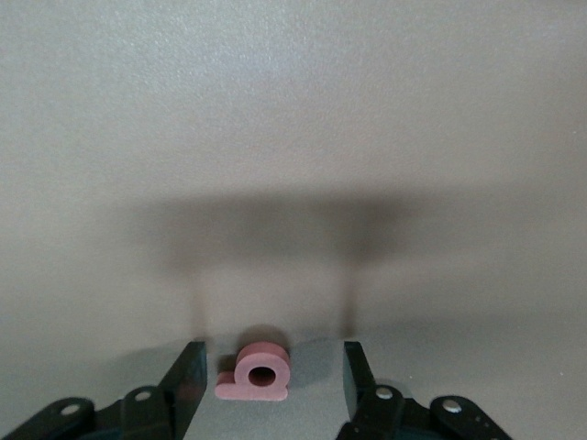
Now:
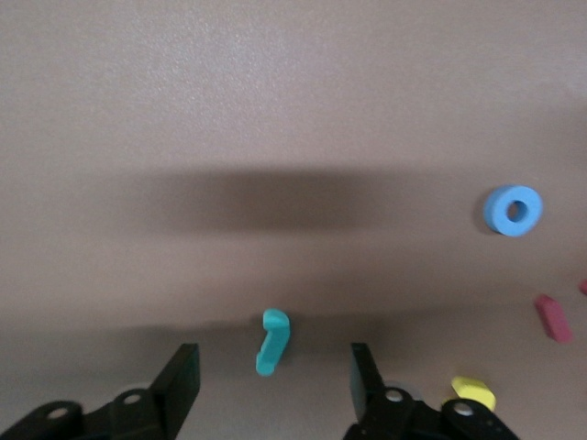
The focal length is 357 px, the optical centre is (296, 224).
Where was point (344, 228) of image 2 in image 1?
out of view
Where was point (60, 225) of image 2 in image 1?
out of view
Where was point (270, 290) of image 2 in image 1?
out of view
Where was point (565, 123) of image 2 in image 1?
out of view
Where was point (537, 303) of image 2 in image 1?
out of view
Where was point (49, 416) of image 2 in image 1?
on the gripper
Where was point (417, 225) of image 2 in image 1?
out of view
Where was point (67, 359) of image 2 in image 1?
out of view
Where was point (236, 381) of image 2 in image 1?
out of view
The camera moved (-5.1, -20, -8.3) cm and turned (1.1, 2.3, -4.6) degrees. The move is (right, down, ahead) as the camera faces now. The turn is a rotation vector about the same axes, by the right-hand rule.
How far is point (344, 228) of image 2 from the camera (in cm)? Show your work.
Match in image 1: out of view, so can't triangulate
Depth by eye ≈ 17.5 cm
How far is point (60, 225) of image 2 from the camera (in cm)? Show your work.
Match in image 1: out of view, so can't triangulate
Depth by eye ≈ 16.3 cm
